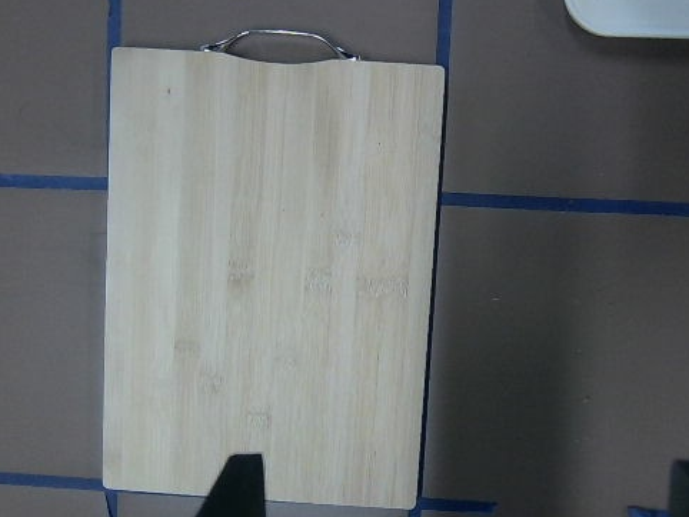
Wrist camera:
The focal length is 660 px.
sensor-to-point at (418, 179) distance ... 482 mm.
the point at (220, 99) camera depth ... 488 mm.
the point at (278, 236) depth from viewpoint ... 493 mm.
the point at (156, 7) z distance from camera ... 497 mm.
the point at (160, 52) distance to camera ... 490 mm.
